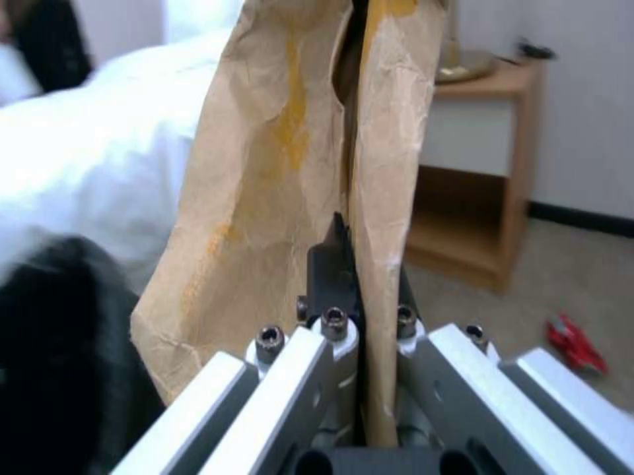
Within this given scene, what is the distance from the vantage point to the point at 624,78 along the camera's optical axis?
34.53 inches

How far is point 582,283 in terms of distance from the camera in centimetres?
89.0

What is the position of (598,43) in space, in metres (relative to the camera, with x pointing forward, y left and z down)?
(0.886, -0.782, -0.405)

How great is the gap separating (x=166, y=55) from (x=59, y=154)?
82.1 centimetres

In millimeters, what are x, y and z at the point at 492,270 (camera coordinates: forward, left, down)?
(904, -496, 69)

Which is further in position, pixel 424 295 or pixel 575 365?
pixel 424 295

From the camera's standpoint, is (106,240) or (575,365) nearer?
(106,240)

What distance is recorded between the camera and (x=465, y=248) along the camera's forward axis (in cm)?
97.7

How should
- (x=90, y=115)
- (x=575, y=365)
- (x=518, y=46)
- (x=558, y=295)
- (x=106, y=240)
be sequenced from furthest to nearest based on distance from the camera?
(x=518, y=46) > (x=558, y=295) > (x=575, y=365) > (x=90, y=115) > (x=106, y=240)

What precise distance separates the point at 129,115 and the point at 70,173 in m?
0.132

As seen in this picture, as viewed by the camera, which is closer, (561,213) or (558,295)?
(558,295)

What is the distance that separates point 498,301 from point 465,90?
1.471 ft

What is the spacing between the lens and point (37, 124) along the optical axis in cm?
61.6

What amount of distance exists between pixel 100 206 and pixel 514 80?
0.883 metres

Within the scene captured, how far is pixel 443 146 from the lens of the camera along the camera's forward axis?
2.804ft

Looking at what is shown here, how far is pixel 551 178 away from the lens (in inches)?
41.69

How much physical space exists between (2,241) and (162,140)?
24.1cm

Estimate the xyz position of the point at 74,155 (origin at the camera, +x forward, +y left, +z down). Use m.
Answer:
(0.478, 0.365, -0.093)

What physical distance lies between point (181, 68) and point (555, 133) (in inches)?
46.54

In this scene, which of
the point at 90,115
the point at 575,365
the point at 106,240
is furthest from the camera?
the point at 575,365

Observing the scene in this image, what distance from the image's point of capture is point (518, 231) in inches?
38.68

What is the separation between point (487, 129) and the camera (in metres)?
0.772

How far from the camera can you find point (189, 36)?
1549 mm
